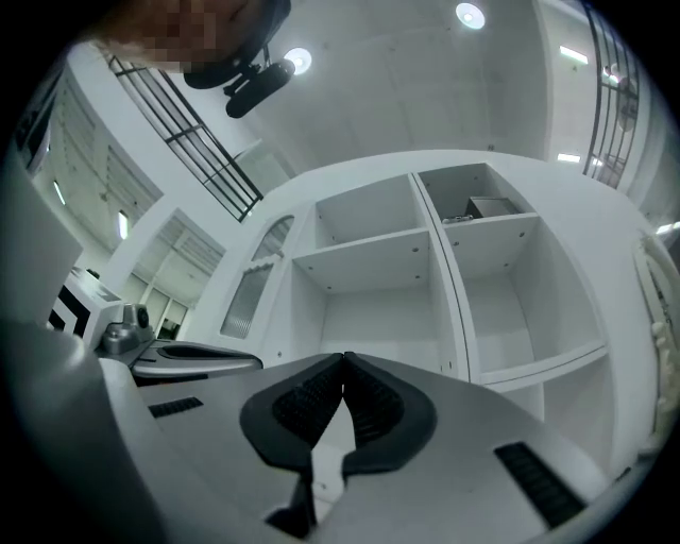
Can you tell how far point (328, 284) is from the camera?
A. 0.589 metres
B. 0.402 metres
A.
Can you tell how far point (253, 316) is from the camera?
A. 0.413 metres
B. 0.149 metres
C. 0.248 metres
A.
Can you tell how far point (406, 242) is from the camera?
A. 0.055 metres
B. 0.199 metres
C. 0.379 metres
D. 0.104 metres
C.
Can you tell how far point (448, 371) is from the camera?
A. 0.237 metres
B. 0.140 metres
A.
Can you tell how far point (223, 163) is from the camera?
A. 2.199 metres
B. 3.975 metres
A.
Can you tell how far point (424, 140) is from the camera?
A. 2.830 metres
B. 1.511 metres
A.
